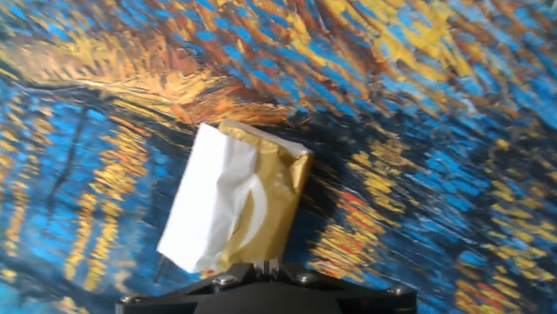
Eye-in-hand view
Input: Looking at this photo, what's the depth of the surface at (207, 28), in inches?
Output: 17 inches
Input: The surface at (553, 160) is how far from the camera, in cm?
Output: 38 centimeters
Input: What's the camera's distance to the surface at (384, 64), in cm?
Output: 40 centimeters
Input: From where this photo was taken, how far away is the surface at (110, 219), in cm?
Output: 47 centimeters
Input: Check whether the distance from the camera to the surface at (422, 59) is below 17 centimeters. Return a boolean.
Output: False
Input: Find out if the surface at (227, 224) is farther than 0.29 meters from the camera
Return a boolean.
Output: True
